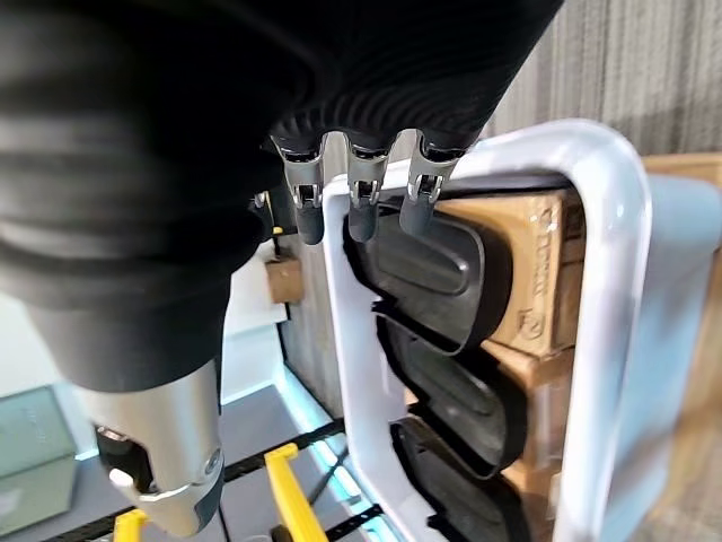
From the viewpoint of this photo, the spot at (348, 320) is 52 cm away.
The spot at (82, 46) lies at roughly 4 cm from the camera.
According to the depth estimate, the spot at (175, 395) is 7 cm from the camera.
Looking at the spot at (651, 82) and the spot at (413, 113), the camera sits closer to the spot at (413, 113).
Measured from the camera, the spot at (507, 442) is 35 cm away.
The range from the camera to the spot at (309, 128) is 8 cm.
